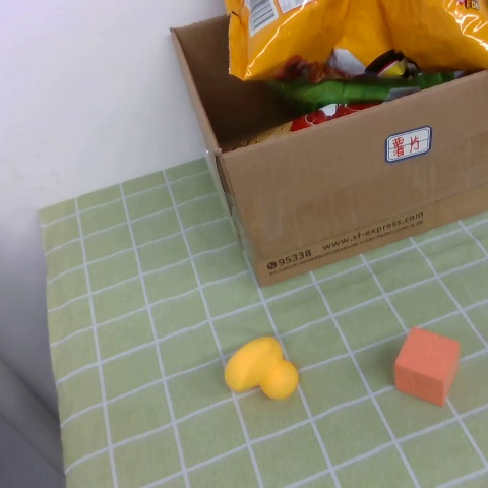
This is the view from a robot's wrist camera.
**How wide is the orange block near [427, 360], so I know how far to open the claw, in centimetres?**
4.1 cm

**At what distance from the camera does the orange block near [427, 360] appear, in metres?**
0.441 m

